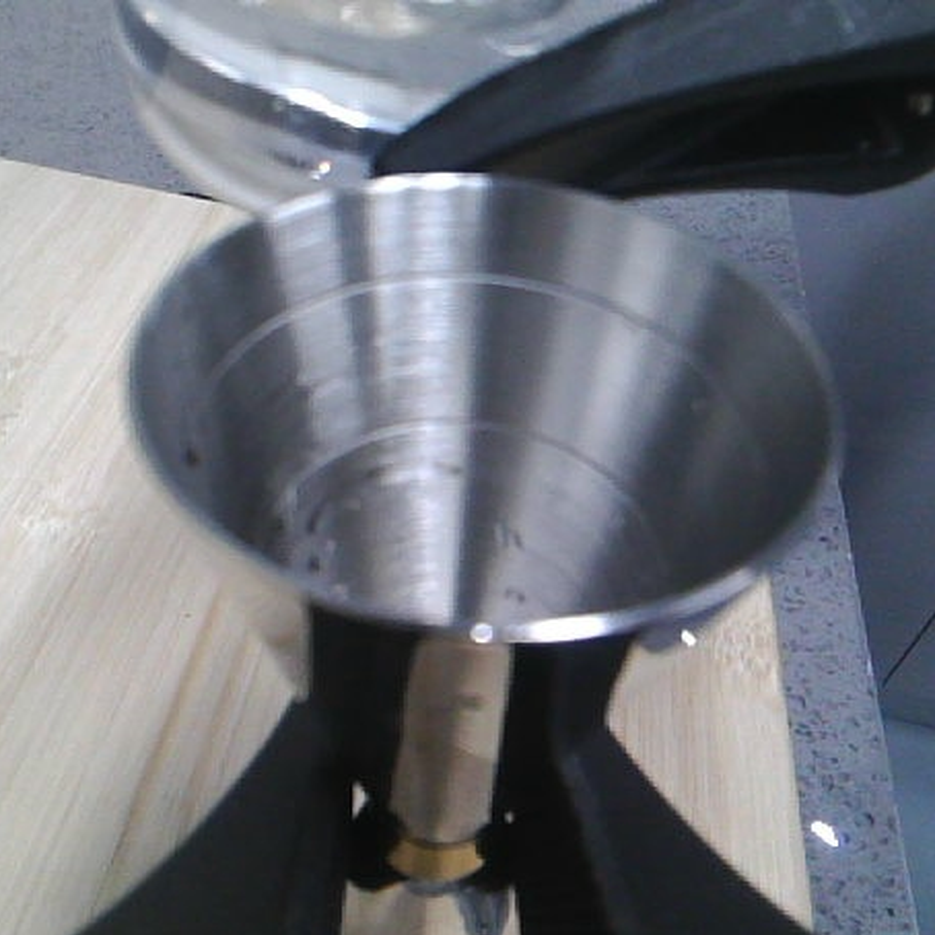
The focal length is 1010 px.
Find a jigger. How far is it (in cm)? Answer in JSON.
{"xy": [476, 427], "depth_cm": 11.6}
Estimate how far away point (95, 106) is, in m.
0.417
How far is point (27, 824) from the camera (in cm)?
18.5
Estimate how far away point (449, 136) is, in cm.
9.3
